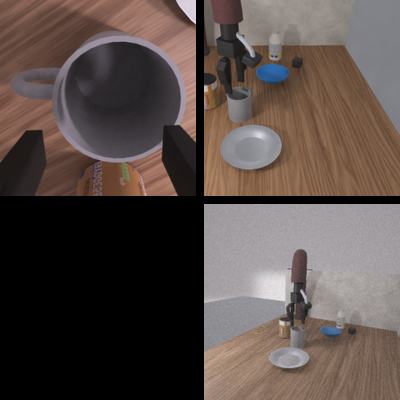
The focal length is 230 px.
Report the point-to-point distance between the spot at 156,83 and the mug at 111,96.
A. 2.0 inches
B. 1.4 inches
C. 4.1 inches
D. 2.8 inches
A.

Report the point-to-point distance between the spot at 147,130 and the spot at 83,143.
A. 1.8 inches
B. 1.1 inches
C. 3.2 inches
A.

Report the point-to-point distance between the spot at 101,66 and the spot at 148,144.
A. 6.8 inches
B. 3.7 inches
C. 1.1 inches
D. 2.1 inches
B.

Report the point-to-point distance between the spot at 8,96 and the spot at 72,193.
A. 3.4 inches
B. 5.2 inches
B.

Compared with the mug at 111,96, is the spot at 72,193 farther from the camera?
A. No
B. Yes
B.

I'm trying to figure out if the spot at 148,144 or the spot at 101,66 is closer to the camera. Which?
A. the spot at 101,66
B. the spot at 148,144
B.

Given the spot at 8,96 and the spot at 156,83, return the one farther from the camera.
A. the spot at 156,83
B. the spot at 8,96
B.

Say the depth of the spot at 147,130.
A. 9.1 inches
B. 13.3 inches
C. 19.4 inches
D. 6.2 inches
D.

